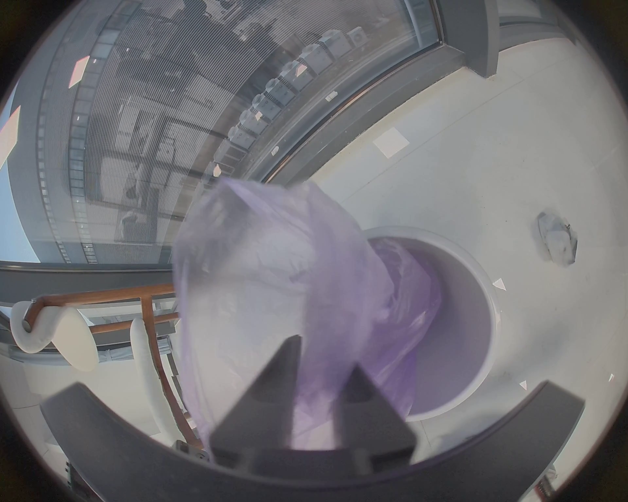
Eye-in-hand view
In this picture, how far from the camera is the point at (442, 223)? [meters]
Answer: approximately 0.302 meters
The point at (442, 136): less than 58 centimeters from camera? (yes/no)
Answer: yes
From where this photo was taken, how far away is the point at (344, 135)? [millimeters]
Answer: approximately 387 millimeters
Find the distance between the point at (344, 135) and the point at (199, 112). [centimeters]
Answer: approximately 36.8 centimeters
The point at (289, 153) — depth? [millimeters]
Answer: approximately 468 millimeters
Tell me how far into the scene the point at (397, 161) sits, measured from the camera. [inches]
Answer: approximately 13.7 inches
